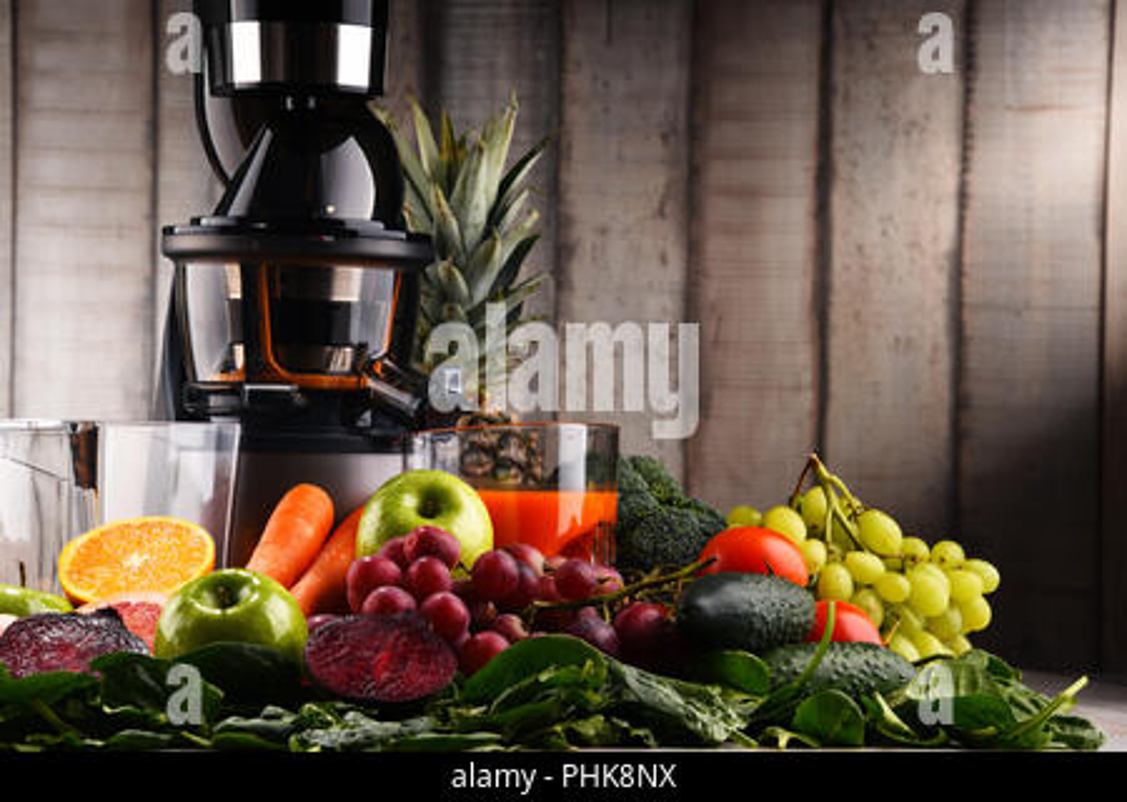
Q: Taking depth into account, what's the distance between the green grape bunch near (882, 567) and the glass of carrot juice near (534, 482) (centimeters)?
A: About 21.9 centimeters
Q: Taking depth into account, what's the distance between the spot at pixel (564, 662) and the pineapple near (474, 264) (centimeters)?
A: About 62.0 centimeters
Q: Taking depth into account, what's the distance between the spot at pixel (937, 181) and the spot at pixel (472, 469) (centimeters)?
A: About 60.3 centimeters
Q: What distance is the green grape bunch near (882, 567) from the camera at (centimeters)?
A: About 112.0 centimeters
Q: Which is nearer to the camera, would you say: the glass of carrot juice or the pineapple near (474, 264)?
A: The glass of carrot juice
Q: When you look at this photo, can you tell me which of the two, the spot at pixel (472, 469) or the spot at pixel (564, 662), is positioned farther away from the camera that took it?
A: The spot at pixel (472, 469)
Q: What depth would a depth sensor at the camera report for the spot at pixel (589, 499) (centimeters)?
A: About 101.2 centimeters
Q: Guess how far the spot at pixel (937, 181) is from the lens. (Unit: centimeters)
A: About 151.2 centimeters
